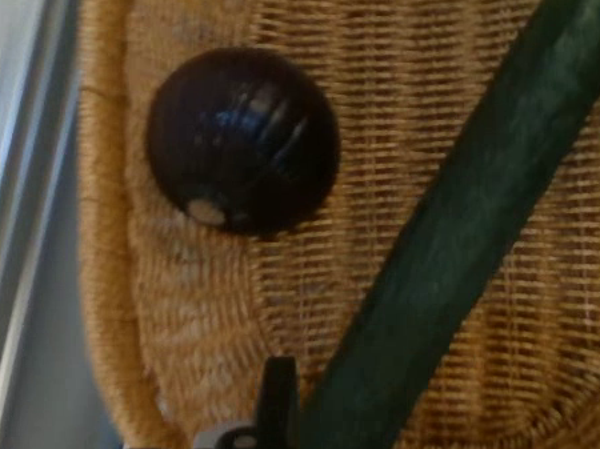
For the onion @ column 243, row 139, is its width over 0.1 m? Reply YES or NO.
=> NO
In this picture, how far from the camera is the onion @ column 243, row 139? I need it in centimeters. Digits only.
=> 30.5
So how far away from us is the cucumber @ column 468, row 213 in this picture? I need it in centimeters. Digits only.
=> 29.3
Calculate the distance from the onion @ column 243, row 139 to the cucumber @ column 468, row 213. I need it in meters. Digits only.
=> 0.089
